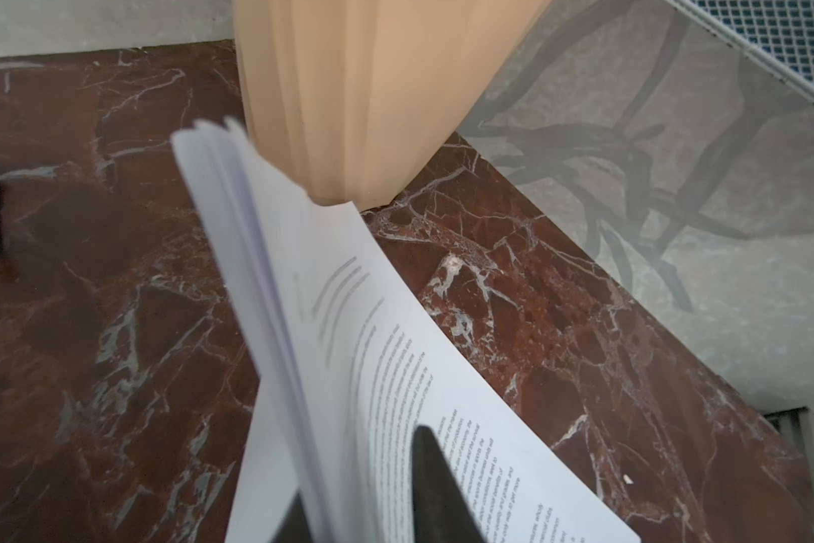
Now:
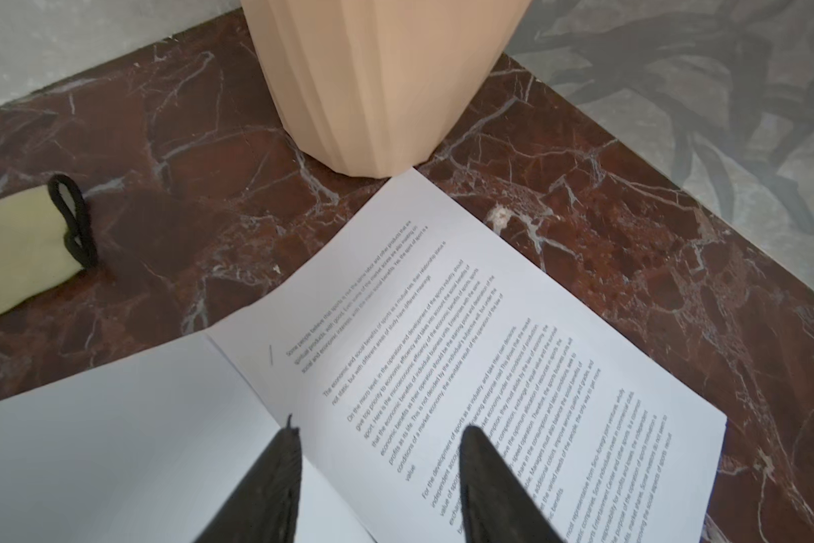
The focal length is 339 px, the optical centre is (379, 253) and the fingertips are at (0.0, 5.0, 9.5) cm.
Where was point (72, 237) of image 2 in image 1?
out of view
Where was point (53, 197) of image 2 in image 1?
out of view
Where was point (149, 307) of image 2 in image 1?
[61, 312]
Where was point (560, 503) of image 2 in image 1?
out of view
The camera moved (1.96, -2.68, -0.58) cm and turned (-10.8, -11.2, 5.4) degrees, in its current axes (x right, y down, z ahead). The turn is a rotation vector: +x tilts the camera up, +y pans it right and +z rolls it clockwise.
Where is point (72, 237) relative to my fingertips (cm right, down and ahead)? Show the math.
Match in image 1: out of view, so can't triangulate
Depth ≈ 21.4 cm
Right of the camera = (x - centre x) · depth / focal length = (72 - 379) · 21.4 / 339 = -19.4 cm
Down from the camera = (y - centre y) · depth / focal length = (237 - 253) · 21.4 / 339 = -1.0 cm
Offset = (right, down, depth) - fingertips = (-19.4, -1.0, 21.4) - (0.0, 5.0, 9.5) = (-19.4, -6.0, 11.9) cm
Is that point where the fingertips would close? no
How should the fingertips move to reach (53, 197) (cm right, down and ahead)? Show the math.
Match in image 1: out of view, so can't triangulate
Depth ≈ 22.3 cm
Right of the camera ≈ -21.5 cm
Down from the camera ≈ -3.4 cm
Offset = (right, down, depth) - fingertips = (-21.5, -3.4, 22.3) - (0.0, 5.0, 9.5) = (-21.5, -8.4, 12.8) cm
Is that point where the fingertips would close? no
